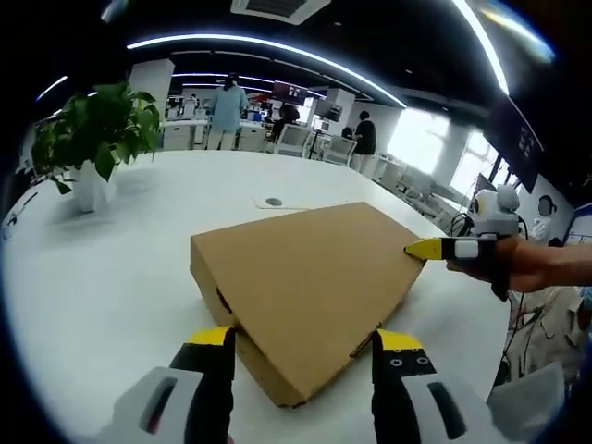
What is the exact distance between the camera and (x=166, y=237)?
10.47 inches

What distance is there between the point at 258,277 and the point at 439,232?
79.1 cm

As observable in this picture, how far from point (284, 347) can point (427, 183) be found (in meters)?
4.402

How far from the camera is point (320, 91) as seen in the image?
15.533 ft

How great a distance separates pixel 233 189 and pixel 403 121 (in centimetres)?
516.6

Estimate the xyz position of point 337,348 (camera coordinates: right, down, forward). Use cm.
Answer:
(1.9, 6.2, 10.1)

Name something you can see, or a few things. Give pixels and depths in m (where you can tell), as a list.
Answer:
- shut brown cardboard shoe box (305, 268): 0.148 m
- potted green plant (92, 139)
- white table (102, 268)
- small round disc (273, 201): 0.464 m

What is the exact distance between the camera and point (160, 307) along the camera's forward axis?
172mm

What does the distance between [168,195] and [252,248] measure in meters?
0.370

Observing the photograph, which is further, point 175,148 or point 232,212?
point 175,148

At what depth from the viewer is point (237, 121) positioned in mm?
2073

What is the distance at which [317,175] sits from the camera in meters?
0.770

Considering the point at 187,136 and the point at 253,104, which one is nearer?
the point at 187,136

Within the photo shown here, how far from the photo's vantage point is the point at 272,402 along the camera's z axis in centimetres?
13.2

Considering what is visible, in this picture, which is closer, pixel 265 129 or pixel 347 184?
pixel 347 184

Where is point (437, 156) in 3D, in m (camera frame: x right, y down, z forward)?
(2.997, -1.908, 3.340)

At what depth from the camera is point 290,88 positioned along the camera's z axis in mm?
2335

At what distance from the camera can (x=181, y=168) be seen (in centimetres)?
51.8
